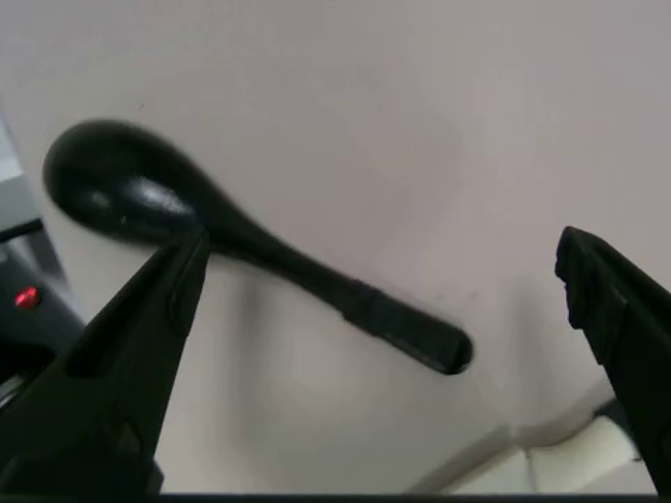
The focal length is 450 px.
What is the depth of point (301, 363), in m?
0.17
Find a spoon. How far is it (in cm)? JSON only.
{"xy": [132, 196], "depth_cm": 14.4}
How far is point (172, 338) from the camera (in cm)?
9.8
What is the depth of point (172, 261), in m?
0.10
